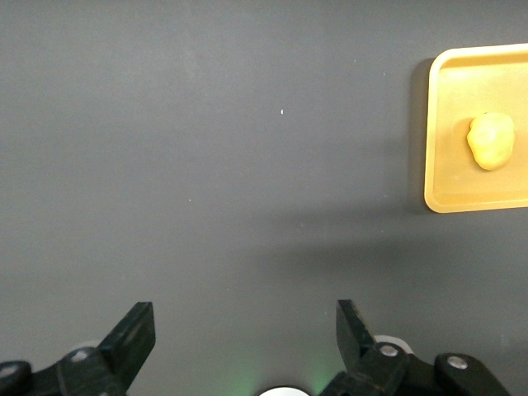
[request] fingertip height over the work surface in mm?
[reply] 403 millimetres
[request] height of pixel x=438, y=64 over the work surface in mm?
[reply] 29 millimetres
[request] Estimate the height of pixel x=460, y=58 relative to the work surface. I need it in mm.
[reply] 22 millimetres
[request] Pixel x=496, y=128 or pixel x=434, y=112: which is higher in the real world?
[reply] pixel x=496, y=128
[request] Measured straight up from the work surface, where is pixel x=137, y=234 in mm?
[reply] 0 millimetres
